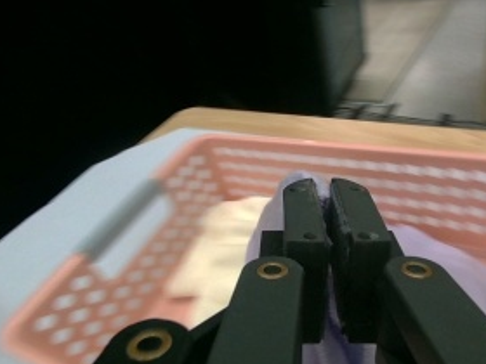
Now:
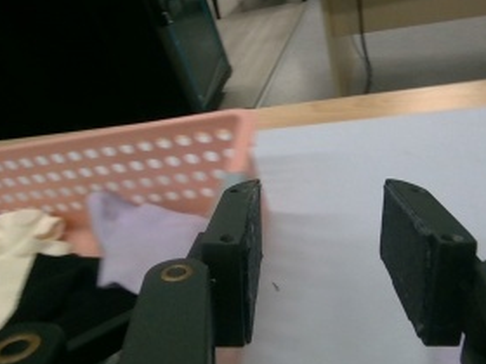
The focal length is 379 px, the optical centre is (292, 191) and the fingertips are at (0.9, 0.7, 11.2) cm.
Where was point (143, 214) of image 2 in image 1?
[402, 234]
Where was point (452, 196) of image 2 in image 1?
out of view
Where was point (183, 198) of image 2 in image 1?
[443, 227]
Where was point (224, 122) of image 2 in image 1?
out of view
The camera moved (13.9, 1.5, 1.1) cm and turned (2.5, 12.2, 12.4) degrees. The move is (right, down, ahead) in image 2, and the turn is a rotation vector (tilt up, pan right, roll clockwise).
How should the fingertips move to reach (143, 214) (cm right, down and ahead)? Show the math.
Same point in image 1: (402, 234)
Lens distortion: small
With the camera's turn undone = (402, 234) rotated by (-2.5, -12.2, -12.4) degrees = (327, 233)
Parallax in x = 327 - 143 = 184 px
Pixels from centre = 327 - 292 = 35 px
Depth = (focal length * move right - pixels from centre * move ahead) / parallax = (379 * 13.9 - 35 * 1.1) / 184 = (5268.1 - 38.5) / 184 = 5229.6 / 184 = 28.4 cm
Right of the camera = (x - centre x) * depth / focal length = (143 - 292) * 28.4 / 379 = -11.2 cm
Down from the camera = (y - centre y) * depth / focal length = (214 - 191) * 28.4 / 379 = 1.7 cm
Offset = (right, down, depth) - fingertips = (-11.2, 1.7, 28.4) - (0.9, 0.7, 11.2) = (-12.1, 1.0, 17.2) cm
Between the fingers? no
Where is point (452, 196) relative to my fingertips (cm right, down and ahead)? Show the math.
Same point in image 1: out of view, so can't triangulate
Depth: about 25.3 cm
Right of the camera = (x - centre x) * depth / focal length = (452 - 292) * 25.3 / 379 = 10.7 cm
Down from the camera = (y - centre y) * depth / focal length = (196 - 191) * 25.3 / 379 = 0.3 cm
Offset = (right, down, depth) - fingertips = (10.7, 0.3, 25.3) - (0.9, 0.7, 11.2) = (9.8, -0.4, 14.1) cm
Between the fingers? no
